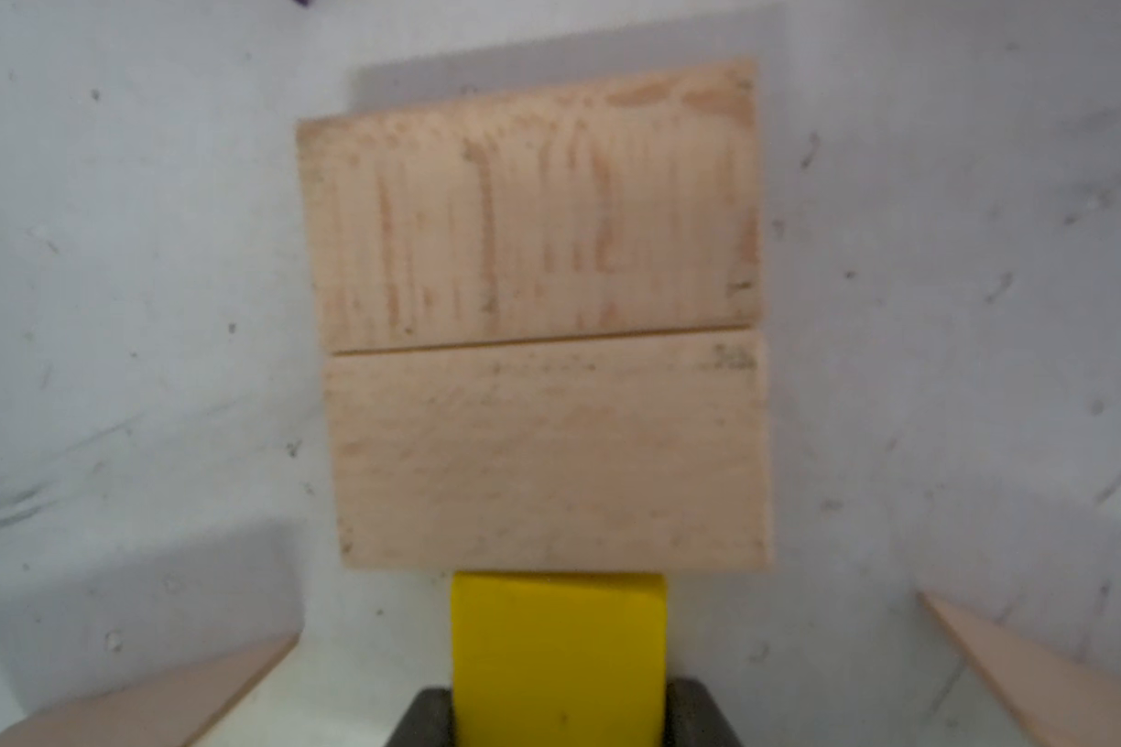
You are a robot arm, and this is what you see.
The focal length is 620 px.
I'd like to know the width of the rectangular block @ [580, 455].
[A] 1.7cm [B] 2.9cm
[B] 2.9cm
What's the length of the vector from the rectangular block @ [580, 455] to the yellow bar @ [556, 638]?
2.4cm
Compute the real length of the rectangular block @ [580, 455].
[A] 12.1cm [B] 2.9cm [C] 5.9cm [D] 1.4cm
[C] 5.9cm
